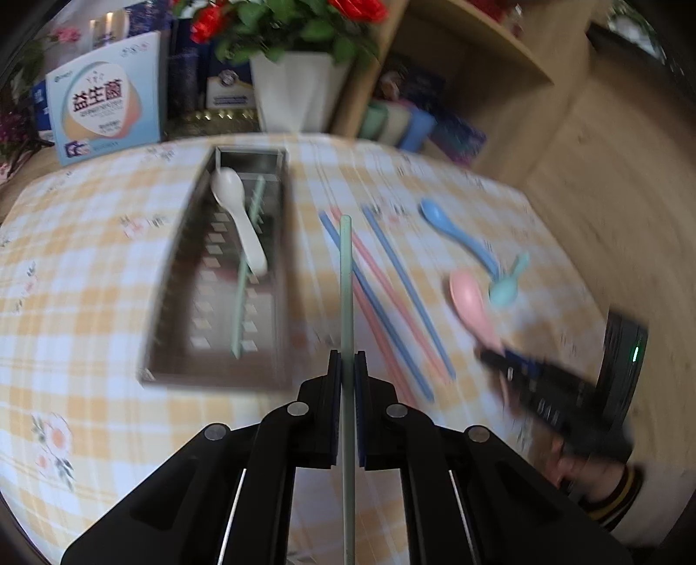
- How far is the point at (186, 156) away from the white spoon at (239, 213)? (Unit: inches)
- approximately 7.6 in
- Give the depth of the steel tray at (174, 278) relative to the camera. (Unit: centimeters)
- approximately 17.3 cm
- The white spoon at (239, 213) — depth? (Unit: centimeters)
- approximately 24.2 cm
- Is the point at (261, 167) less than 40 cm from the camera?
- yep
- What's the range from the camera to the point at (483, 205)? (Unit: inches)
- approximately 18.1 in
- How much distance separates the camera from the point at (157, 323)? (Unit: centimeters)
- approximately 14.2 cm
